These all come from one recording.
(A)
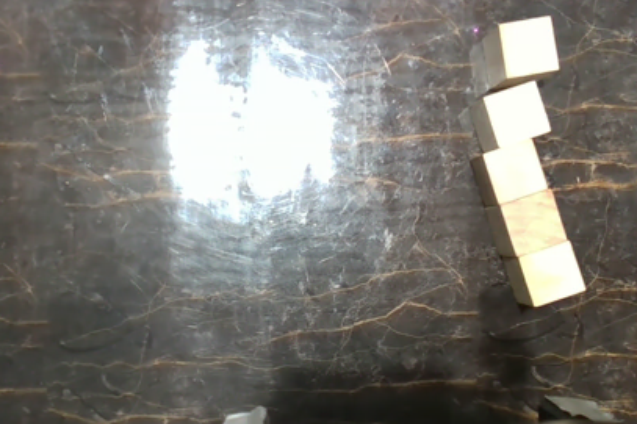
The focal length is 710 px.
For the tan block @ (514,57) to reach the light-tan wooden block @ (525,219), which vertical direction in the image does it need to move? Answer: down
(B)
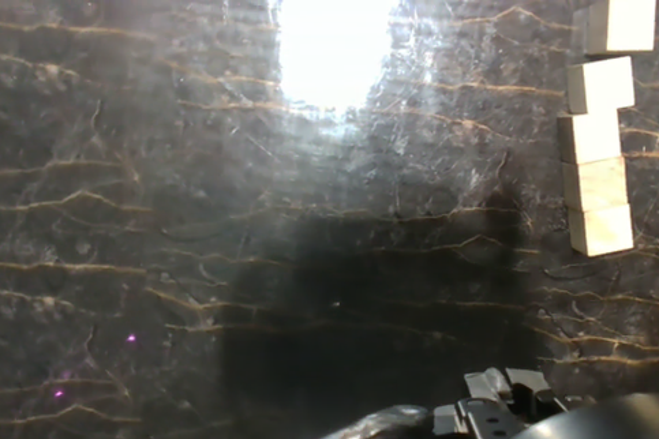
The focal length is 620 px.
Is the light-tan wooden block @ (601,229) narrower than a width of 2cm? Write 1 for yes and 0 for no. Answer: 0
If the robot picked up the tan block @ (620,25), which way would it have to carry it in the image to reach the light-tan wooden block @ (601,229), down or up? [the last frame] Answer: down
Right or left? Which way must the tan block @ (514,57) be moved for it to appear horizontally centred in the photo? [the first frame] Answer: left
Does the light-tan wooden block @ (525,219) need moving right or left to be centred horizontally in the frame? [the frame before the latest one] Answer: left
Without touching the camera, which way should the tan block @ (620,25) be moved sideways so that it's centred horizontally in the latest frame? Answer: left
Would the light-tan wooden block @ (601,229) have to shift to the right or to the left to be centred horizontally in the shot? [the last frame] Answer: left
